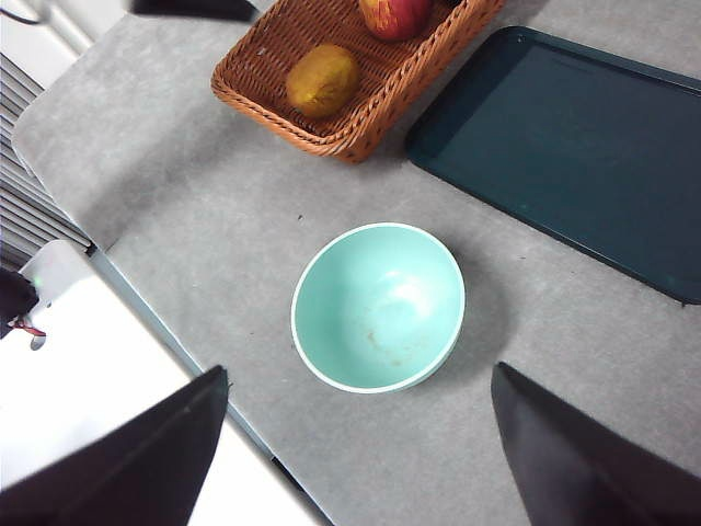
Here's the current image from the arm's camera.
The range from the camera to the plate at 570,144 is 387mm.
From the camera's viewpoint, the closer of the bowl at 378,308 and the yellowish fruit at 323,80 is the bowl.
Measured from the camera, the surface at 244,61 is 494mm away.
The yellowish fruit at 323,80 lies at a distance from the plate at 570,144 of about 216mm.
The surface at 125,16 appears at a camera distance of 709mm.
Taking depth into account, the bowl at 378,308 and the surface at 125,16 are 615mm apart.
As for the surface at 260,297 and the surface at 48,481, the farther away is the surface at 260,297.
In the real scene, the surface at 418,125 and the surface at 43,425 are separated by 427mm, point to point.
